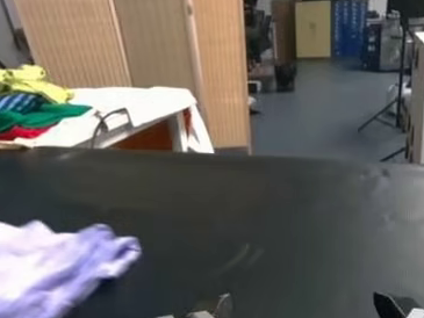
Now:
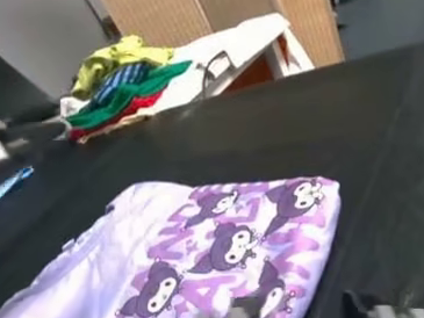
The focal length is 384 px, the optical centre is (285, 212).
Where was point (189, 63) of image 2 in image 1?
[88, 108]
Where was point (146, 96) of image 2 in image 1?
[30, 128]
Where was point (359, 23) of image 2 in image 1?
[273, 115]
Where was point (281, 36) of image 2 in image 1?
[187, 110]
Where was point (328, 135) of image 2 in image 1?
[176, 212]
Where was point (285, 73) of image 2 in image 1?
[183, 144]
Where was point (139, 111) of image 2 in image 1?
[17, 140]
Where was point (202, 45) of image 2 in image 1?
[107, 95]
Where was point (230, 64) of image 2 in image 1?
[128, 121]
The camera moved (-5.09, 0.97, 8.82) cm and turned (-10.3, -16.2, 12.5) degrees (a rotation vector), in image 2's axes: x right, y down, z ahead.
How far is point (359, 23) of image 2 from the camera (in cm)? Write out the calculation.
Same point in image 1: (273, 115)
Lens distortion: small
With the camera's turn undone = (273, 115) rotated by (10.3, 16.2, -12.5) degrees = (355, 27)
Disparity in x = 355 - 359 = -4 px, too small to triangulate
Estimated depth ~ 356.1 cm
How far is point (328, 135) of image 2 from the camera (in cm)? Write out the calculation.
Same point in image 1: (176, 212)
Lens distortion: small
With the camera's turn undone = (176, 212) rotated by (10.3, 16.2, -12.5) degrees = (281, 155)
Disparity in x = 281 - 328 = -47 px
Pixels from centre = 281 - 285 = -4 px
Depth = (focal length * move right - pixels from centre * move ahead) / disparity = (384 * (-5.09) - (-4) * 8.82) / (-47) = (-1954.56 - (-35.28)) / (-47) = -1919.28 / (-47) = 40.8 cm
